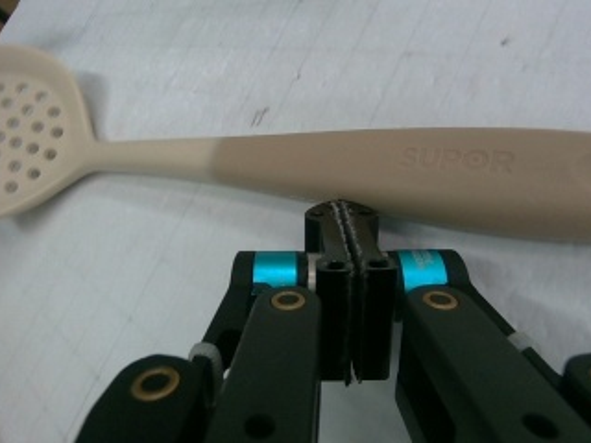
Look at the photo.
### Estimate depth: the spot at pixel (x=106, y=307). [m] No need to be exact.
Roughly 0.16 m

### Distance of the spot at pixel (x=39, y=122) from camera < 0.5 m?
Yes

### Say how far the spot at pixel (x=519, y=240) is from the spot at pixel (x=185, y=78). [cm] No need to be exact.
Roughly 16 cm

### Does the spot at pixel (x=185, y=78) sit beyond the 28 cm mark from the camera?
No

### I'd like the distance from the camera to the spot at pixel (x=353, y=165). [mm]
Roughly 94 mm

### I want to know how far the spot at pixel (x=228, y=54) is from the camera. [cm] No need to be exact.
Roughly 18 cm

